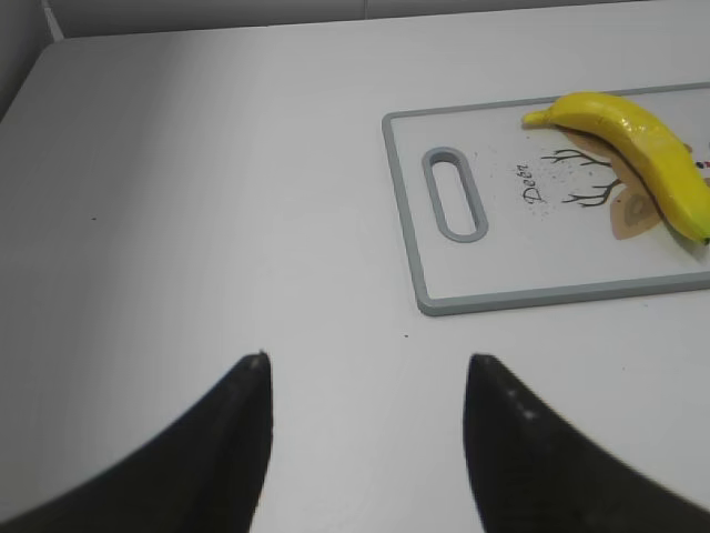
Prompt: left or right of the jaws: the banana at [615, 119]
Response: Right

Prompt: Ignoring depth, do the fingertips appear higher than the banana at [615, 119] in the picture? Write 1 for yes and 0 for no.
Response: 0

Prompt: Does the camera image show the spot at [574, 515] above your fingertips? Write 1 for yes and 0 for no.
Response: 0

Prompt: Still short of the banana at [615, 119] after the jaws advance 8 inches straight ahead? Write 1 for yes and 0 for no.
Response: 1

